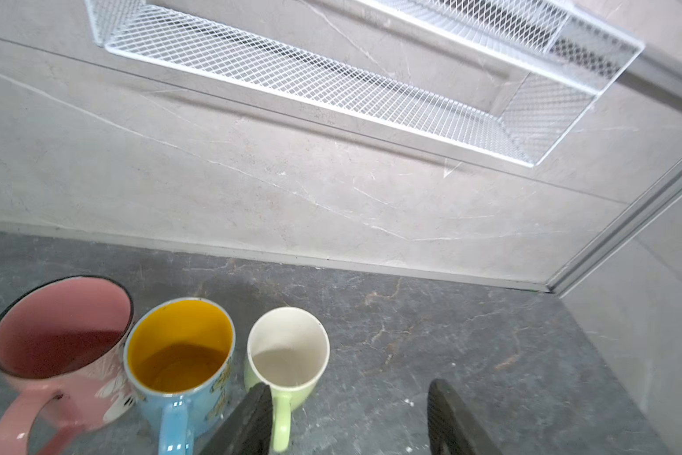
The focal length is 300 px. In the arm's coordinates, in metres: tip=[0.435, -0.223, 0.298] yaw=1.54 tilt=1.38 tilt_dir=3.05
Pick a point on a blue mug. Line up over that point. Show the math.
Blue mug: at (179, 349)
Where the gripper would land: below the picture
Error right in the picture ≈ -0.115 m
Error up in the picture ≈ 0.140 m
Picture right, in the arm's axes = (cos(yaw), sin(yaw)) = (cos(1.54), sin(1.54)) = (0.031, 1.000)
Picture up, in the arm's axes = (-sin(yaw), cos(yaw)) = (-1.000, 0.031)
Move = error right * picture right + error up * picture up = -0.115 * (0.031, 1.000) + 0.140 * (-1.000, 0.031) = (-0.144, -0.111) m
Target = tip + move = (0.435, -0.223) + (-0.144, -0.111) = (0.291, -0.334) m
Distance to move = sqrt((-0.144)^2 + (-0.111)^2) = 0.182 m
Lined up before moving (within 0.02 m)? 0.182 >= 0.02, so no
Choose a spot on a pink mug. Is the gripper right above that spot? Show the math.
Pink mug: at (60, 336)
Where the gripper would land: below the picture
Error right in the picture ≈ -0.207 m
Error up in the picture ≈ 0.117 m
Picture right, in the arm's axes = (cos(yaw), sin(yaw)) = (cos(1.54), sin(1.54)) = (0.031, 1.000)
Picture up, in the arm's axes = (-sin(yaw), cos(yaw)) = (-1.000, 0.031)
Move = error right * picture right + error up * picture up = -0.207 * (0.031, 1.000) + 0.117 * (-1.000, 0.031) = (-0.123, -0.203) m
Target = tip + move = (0.435, -0.223) + (-0.123, -0.203) = (0.312, -0.426) m
Distance to move = sqrt((-0.123)^2 + (-0.203)^2) = 0.237 m
Lined up (within 0.02 m)? 0.237 >= 0.02, so no
